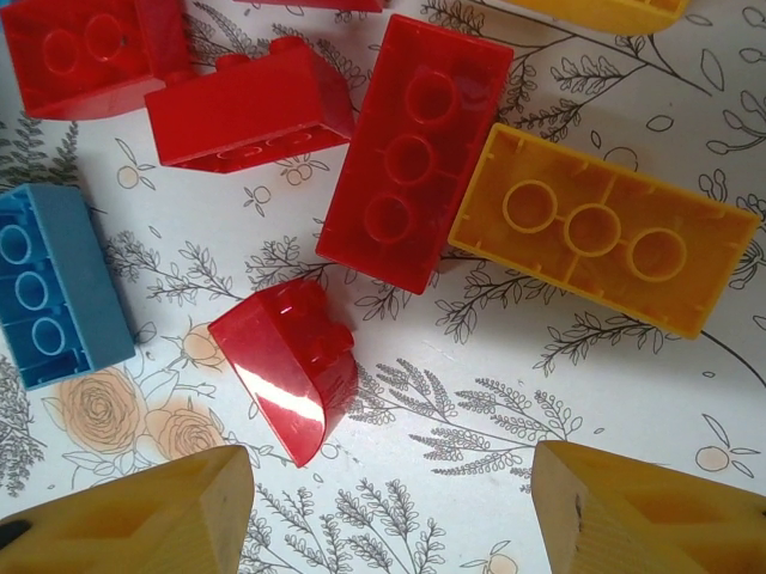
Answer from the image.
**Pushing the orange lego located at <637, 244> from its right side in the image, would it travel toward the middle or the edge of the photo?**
the middle

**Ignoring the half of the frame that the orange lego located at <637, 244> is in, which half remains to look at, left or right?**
left

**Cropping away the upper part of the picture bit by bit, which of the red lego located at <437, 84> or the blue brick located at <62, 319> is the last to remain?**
the blue brick

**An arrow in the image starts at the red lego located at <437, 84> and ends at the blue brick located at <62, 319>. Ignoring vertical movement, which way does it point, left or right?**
left

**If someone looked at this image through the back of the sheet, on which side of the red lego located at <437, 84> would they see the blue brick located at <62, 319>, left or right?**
right

